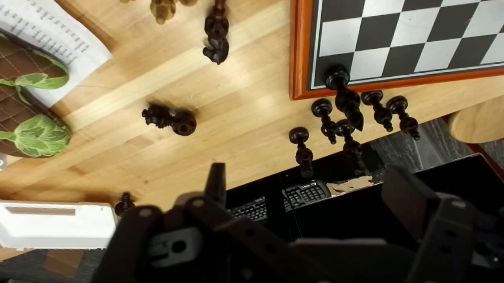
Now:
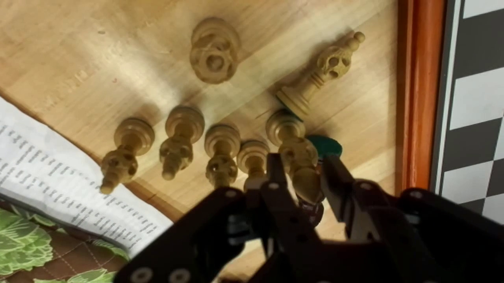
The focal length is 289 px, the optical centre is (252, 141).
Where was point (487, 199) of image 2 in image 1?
[355, 54]
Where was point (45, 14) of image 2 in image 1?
out of view
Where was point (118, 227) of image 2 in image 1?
[55, 43]
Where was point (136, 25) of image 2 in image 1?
out of view
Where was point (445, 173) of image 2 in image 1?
[323, 24]
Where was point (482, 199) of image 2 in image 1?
[352, 54]
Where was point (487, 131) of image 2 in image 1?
out of view
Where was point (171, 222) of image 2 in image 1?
[101, 44]
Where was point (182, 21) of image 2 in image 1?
out of view
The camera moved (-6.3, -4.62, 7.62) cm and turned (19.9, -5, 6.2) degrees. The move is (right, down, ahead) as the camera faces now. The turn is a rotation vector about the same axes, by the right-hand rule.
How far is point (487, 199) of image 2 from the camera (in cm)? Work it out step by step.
In image 1: (355, 54)
Lens distortion: small
Corrected for the turn = (355, 54) rotated by (-19.9, 5, -6.2) degrees = (374, 144)
Parallax in x = 374 - 487 = -113 px
Pixels from centre = 374 - 252 = 122 px
Depth = (focal length × move right - pixels from centre × move ahead) / parallax = (289 × (-6.3) - 122 × 7.62) / (-113) = (-1820.7 - 929.64) / (-113) = -2750.34 / (-113) = 24.3 cm
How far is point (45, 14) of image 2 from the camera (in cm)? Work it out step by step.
In image 1: out of view, so can't triangulate
Depth by eye ≈ 17.2 cm
